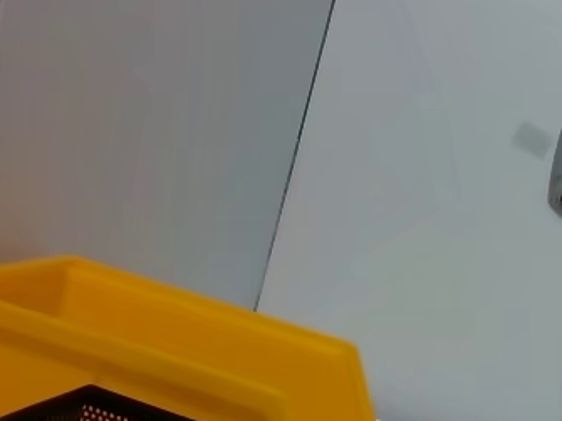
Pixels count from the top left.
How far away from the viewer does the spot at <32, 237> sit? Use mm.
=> 611 millimeters
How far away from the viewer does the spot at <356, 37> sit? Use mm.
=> 891 millimeters
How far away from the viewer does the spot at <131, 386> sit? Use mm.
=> 469 millimeters
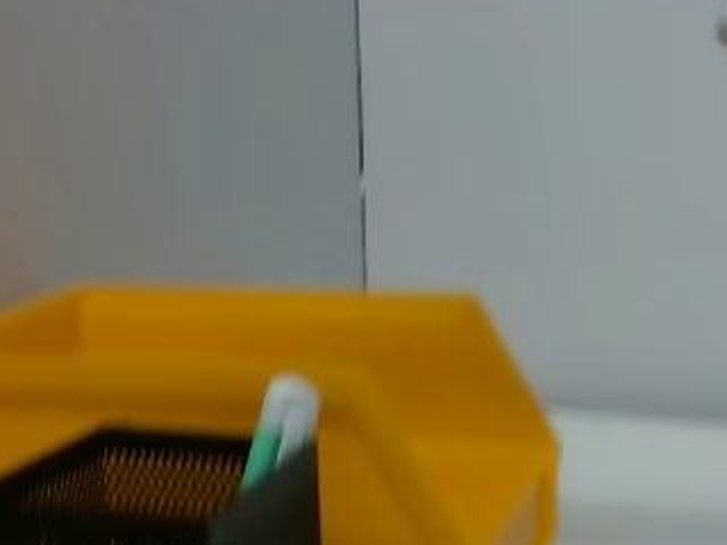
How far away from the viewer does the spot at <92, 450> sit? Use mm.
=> 412 millimeters
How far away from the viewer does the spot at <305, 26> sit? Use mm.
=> 827 millimeters
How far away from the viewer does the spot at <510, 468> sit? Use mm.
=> 549 millimeters
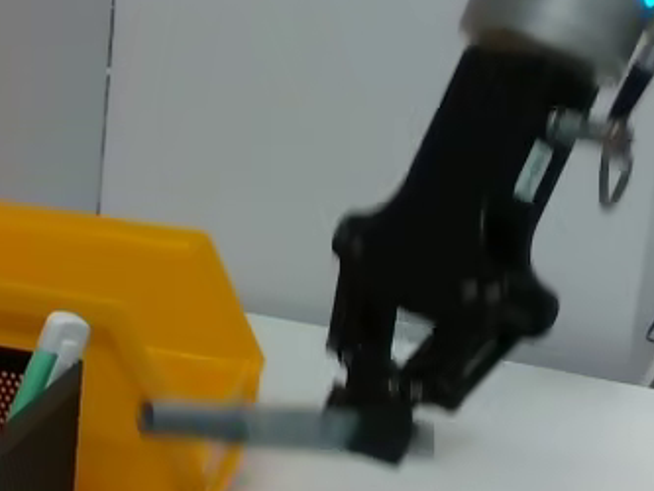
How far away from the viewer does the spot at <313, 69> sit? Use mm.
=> 870 millimeters
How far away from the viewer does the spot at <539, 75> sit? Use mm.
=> 402 millimeters
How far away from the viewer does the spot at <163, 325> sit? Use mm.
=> 584 millimeters
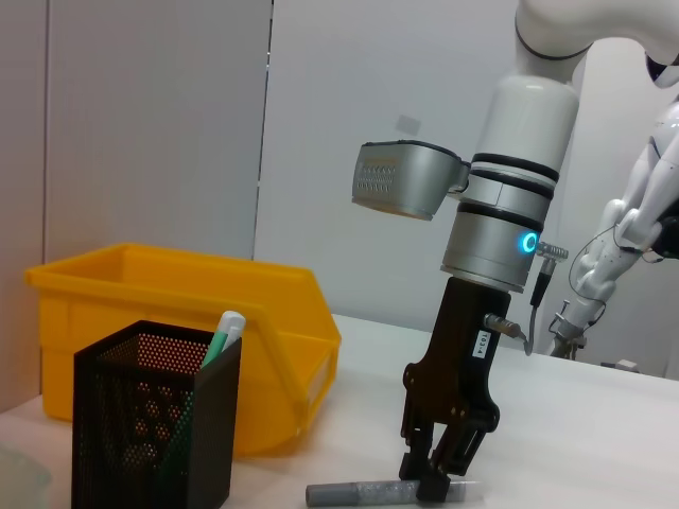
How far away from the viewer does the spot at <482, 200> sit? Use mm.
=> 410 millimeters
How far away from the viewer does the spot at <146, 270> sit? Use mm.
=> 601 millimeters
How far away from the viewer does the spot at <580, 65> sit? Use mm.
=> 793 millimeters
